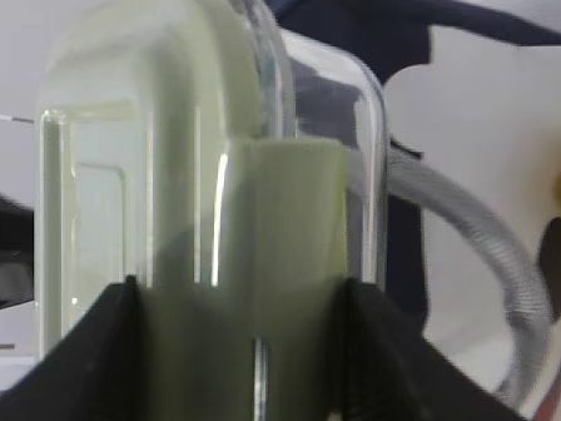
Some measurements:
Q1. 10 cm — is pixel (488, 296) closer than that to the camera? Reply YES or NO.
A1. NO

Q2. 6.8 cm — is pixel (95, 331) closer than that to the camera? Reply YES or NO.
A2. NO

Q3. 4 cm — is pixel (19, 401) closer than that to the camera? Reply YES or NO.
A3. NO

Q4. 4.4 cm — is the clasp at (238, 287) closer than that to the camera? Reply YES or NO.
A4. NO

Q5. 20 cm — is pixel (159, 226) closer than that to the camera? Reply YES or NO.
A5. YES

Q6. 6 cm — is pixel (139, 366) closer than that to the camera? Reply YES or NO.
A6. NO

